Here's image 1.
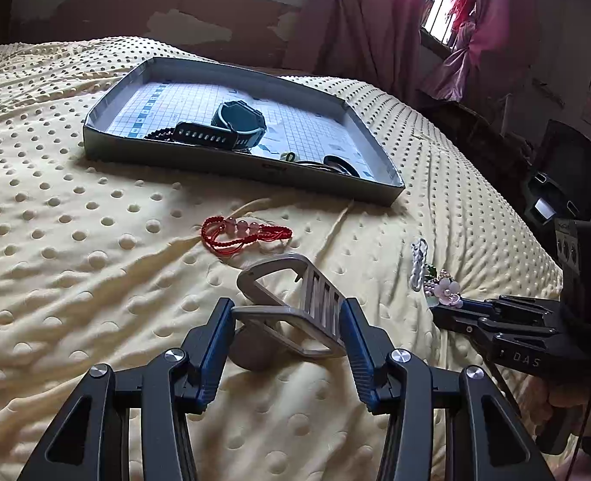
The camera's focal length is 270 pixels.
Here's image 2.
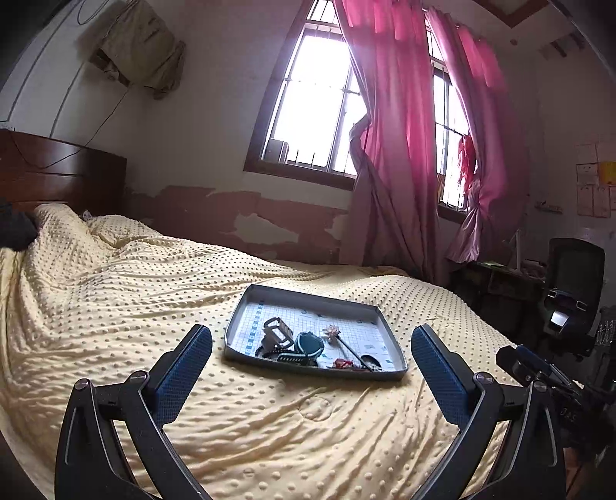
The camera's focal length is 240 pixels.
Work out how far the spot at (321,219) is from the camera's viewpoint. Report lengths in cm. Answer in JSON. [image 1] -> {"value_cm": 22.5}
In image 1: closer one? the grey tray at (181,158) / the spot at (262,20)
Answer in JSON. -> {"value": "grey tray at (181,158)"}
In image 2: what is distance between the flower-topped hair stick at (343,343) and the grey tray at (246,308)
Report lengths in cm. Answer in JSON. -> {"value_cm": 23.4}
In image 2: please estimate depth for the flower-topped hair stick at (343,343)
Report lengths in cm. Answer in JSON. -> {"value_cm": 46.5}
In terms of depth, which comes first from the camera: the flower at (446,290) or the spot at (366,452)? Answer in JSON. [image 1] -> {"value": "spot at (366,452)"}
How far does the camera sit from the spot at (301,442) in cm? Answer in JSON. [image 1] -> {"value_cm": 9.2}
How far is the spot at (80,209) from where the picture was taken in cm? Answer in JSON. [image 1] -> {"value_cm": 12.7}
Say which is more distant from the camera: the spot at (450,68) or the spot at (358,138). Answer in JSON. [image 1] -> {"value": "spot at (450,68)"}
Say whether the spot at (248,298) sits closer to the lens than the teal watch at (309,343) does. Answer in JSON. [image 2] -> {"value": false}
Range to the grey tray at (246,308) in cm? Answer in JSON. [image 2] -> {"value_cm": 52.9}
